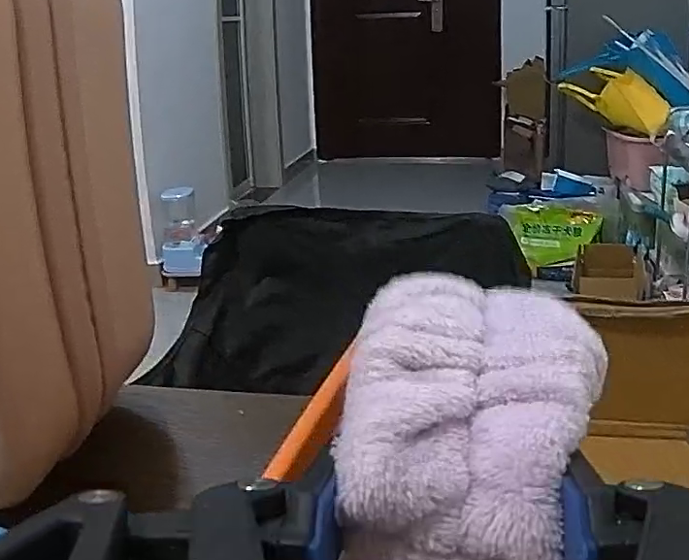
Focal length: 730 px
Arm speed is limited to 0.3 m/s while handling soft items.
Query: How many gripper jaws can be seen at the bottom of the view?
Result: Two jaws
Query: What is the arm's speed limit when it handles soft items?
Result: 0.3 m/s
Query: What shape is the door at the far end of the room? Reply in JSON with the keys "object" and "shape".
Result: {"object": "door", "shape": "rectangular"}
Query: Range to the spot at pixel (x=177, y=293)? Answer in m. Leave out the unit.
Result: 2.64
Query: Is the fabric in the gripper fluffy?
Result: Yes, it has a soft, fluffy texture.
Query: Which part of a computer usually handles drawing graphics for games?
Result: The graphics card (GPU)
